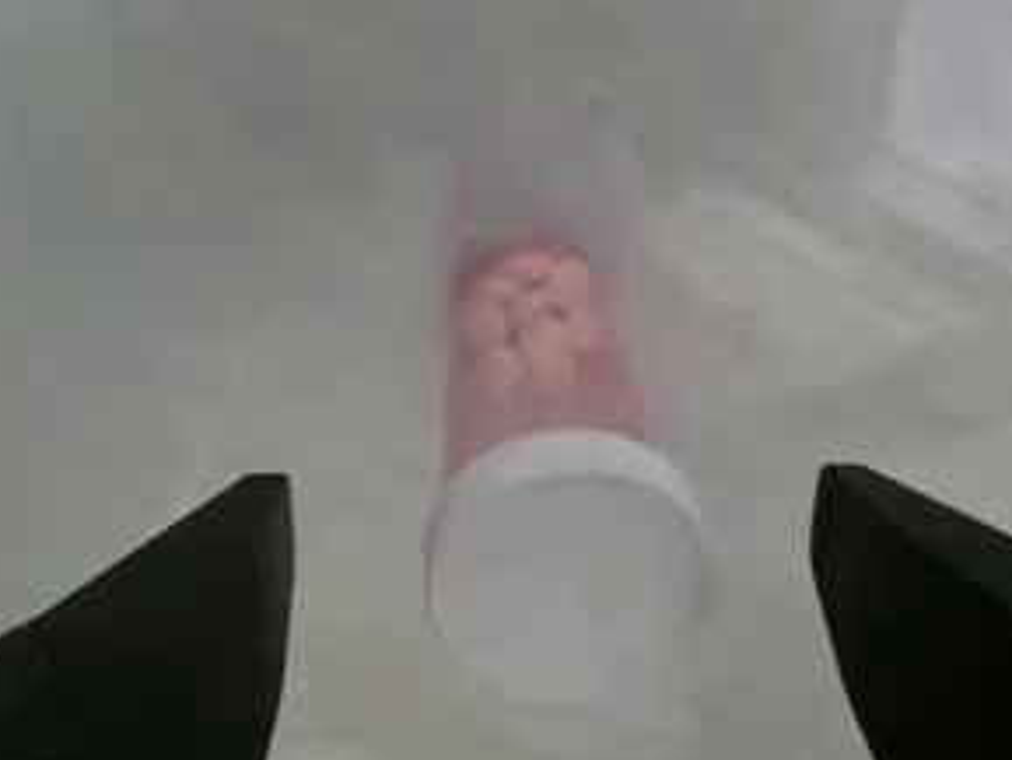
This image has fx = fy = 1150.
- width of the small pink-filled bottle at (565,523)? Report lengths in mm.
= 21
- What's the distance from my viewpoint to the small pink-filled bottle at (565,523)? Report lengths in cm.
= 10.7
